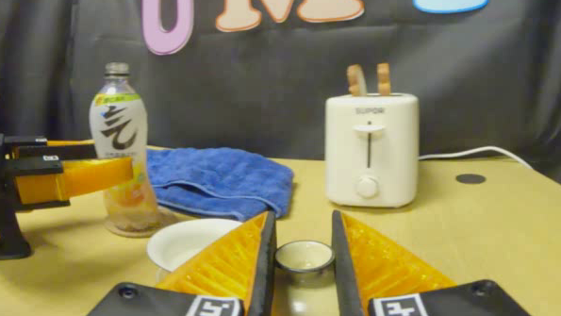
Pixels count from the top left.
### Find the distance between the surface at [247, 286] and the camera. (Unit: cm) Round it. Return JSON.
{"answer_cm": 9}

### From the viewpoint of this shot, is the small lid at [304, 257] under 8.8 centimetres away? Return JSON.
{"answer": false}

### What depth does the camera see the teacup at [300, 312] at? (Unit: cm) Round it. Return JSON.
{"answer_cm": 11}

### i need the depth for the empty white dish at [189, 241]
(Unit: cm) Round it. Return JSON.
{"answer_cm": 25}

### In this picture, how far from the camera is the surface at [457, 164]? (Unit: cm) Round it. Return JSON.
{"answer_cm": 61}

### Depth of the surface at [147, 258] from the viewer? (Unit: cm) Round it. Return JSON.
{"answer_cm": 29}

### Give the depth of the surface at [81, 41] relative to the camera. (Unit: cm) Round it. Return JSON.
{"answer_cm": 90}

